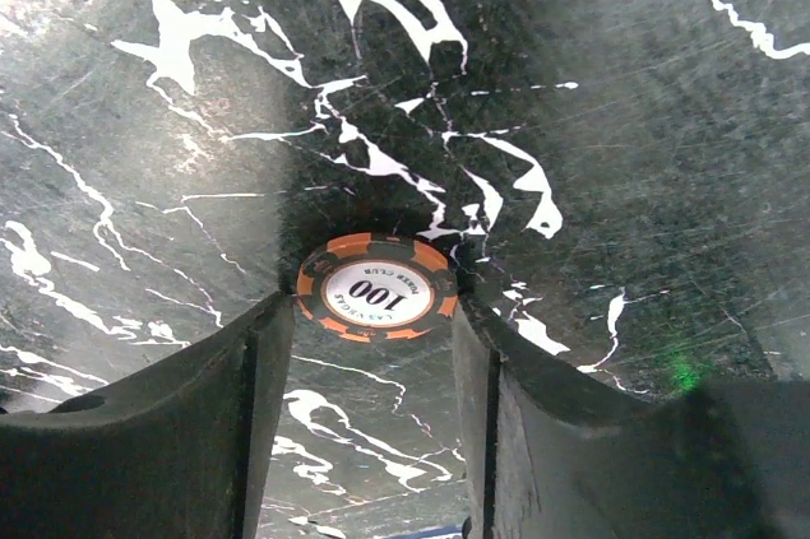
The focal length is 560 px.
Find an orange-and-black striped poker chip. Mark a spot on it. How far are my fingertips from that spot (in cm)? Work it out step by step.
Where the fingertips would meet: at (368, 304), depth ≈ 14.9 cm
Orange-and-black striped poker chip: at (375, 284), depth ≈ 13.4 cm
Forward = object depth - fingertip depth = 13.4 - 14.9 = -1.5 cm
Right of the fingertips ≈ 0.2 cm
Down from the fingertips ≈ -0.6 cm
Total distance = √(forward² + right² + down²) = √((-1.5)² + 0.2² + (-0.6)²) = 1.6 cm
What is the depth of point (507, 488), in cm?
8.3
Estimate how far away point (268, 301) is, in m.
0.136
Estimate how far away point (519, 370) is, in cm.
8.9
